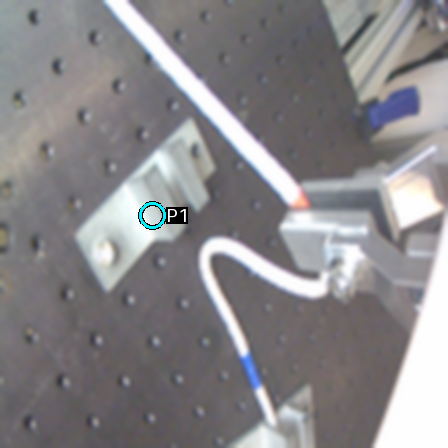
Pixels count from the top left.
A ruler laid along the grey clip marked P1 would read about 89 millimeters.
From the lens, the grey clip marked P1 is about 195 millimeters away.
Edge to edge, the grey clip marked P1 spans 38 millimeters.
